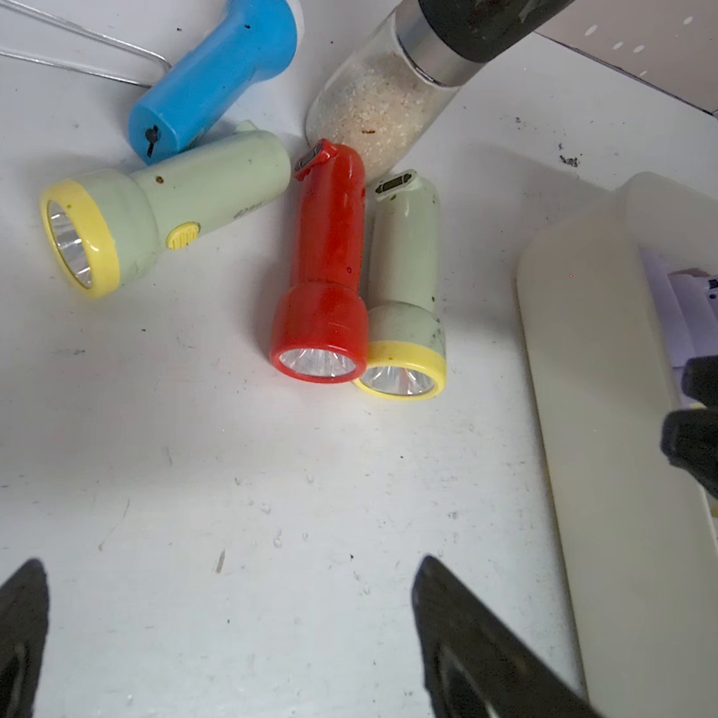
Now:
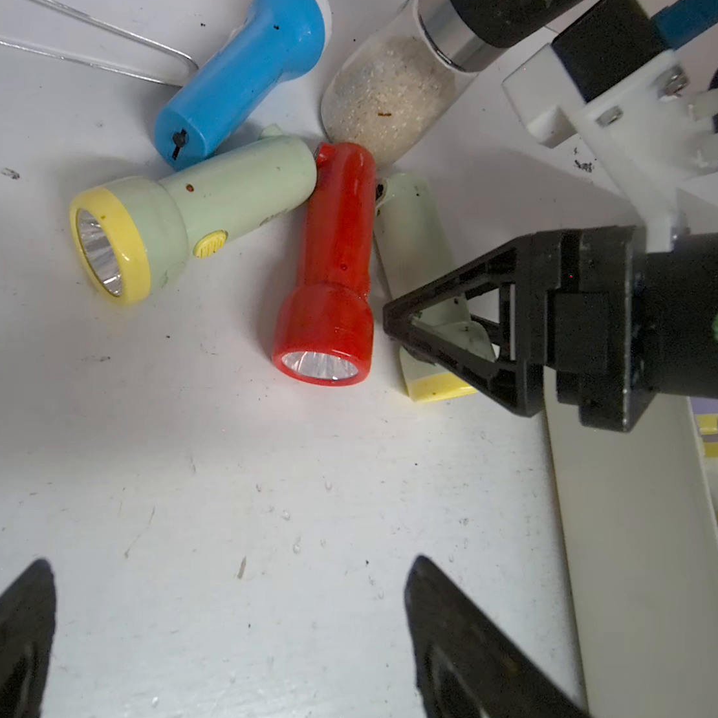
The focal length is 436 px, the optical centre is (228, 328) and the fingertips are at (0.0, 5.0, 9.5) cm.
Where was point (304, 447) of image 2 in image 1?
[285, 439]
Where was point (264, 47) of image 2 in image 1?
[235, 46]
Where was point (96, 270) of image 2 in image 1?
[68, 263]
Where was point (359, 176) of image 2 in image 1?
[349, 178]
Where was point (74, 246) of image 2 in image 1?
[47, 240]
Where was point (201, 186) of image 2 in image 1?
[171, 178]
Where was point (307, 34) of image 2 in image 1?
[279, 33]
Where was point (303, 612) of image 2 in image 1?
[285, 608]
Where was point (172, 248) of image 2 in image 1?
[141, 238]
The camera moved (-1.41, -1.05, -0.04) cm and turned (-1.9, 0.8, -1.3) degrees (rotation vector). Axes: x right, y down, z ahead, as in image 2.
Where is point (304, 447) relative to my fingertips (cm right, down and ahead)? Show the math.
In image 1: (285, 439)
Lens distortion: small
Corrected for the turn = (285, 439) rotated by (1.9, -0.8, 1.3) degrees = (276, 425)
Disparity in x = 276 − 304 = -28 px
Pixels from centre = 276 − 228 = 48 px
Depth = (focal length × move right − pixels from centre × move ahead) / disparity = (436 × (-1.41) − 48 × (-0.04)) / (-28) = (-614.76 − (-1.92)) / (-28) = -612.84 / (-28) = 21.9 cm
Right of the camera ≈ 3.8 cm
Down from the camera ≈ 5.6 cm
From the fingertips = (right, down, depth) − fingertips = (3.8, 5.6, 21.9) − (0.0, 5.0, 9.5) = (3.8, 0.6, 12.4) cm
Would closing now pinch that exact spot? no
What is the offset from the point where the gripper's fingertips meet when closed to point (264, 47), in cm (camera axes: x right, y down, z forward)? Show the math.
In image 1: (235, 46)
Lens distortion: small
Corrected for the turn = (235, 46) rotated by (1.9, -0.8, 1.3) degrees = (236, 25)
Disparity in x = 236 − 264 = -28 px
Pixels from centre = 236 − 228 = 8 px
Depth = (focal length × move right − pixels from centre × move ahead) / disparity = (436 × (-1.41) − 8 × (-0.04)) / (-28) = (-614.76 − (-0.32)) / (-28) = -614.44 / (-28) = 21.9 cm
Right of the camera ≈ 1.8 cm
Down from the camera ≈ -13.2 cm
From the fingertips = (right, down, depth) − fingertips = (1.8, -13.2, 21.9) − (0.0, 5.0, 9.5) = (1.8, -18.2, 12.4) cm
Would closing now pinch that exact spot? no
